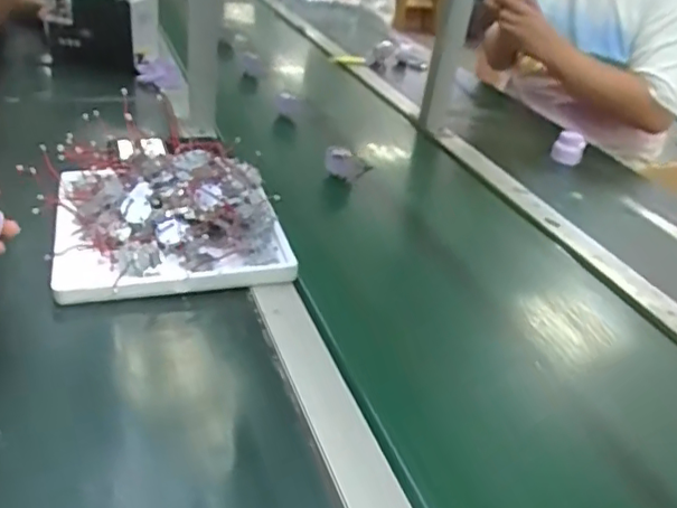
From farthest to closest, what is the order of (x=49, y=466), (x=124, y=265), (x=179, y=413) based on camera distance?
(x=124, y=265)
(x=179, y=413)
(x=49, y=466)

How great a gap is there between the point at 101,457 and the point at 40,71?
2.641 feet

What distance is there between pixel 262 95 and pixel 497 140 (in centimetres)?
54.2

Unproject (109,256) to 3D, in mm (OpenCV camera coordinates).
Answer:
(-242, 3, 683)

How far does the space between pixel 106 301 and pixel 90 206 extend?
0.465ft

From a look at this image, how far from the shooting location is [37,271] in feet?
2.177

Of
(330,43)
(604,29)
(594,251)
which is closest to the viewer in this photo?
(594,251)

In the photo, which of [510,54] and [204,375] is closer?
[204,375]

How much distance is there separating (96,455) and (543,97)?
122.8cm

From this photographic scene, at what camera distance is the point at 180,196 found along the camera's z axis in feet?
2.356

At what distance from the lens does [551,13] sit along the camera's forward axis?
4.447 ft

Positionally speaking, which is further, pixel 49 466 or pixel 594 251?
pixel 594 251

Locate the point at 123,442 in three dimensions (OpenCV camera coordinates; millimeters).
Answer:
(-168, 147, 505)

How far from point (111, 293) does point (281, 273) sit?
178 millimetres

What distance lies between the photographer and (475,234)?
1369 millimetres

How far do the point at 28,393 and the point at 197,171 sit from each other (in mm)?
293

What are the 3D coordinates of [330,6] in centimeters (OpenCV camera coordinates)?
(-2.3, -71.5, 186.4)

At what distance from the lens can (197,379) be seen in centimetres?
57.7

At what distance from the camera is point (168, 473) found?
48.8 centimetres

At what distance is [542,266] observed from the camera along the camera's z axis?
4.355 ft

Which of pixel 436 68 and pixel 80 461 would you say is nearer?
pixel 80 461

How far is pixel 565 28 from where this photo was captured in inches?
53.07

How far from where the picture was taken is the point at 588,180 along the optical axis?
46.10 inches
